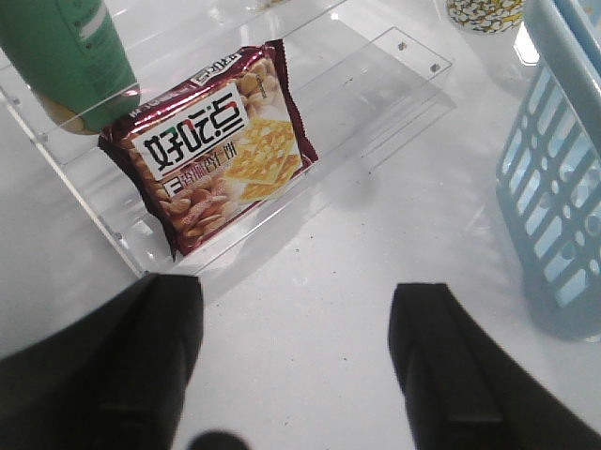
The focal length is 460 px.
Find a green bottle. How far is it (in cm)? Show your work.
Location: (67, 56)
Edges: (23, 77), (119, 38)
Apparent size = sqrt((119 - 23)**2 + (77 - 38)**2) = 104 px
Physical size ~ 6.3 cm
Depth = focal length * physical size / apparent size = 460 * 6.3 / 104 = 27.9 cm
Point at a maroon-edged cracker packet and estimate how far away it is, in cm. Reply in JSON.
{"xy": [211, 144], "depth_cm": 32.6}
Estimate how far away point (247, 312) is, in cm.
35.8
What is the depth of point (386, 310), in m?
0.357
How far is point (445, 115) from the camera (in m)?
0.459
